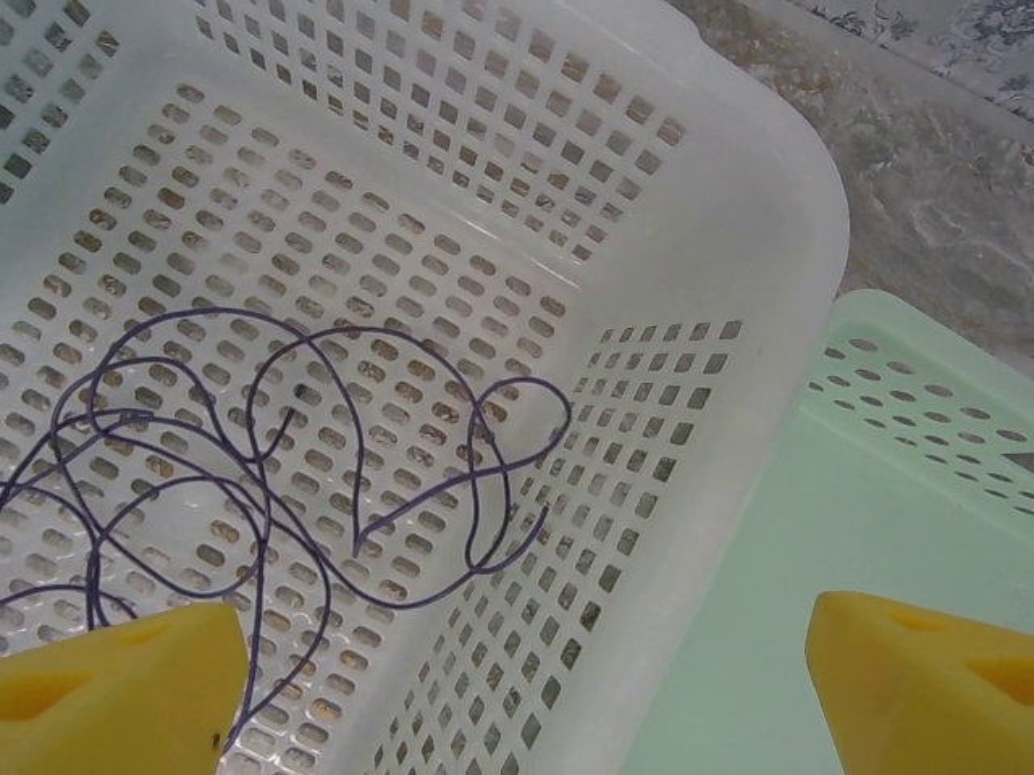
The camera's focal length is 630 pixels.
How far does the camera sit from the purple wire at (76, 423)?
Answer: 22.0 centimeters
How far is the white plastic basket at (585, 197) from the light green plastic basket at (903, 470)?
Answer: 18.0 centimeters
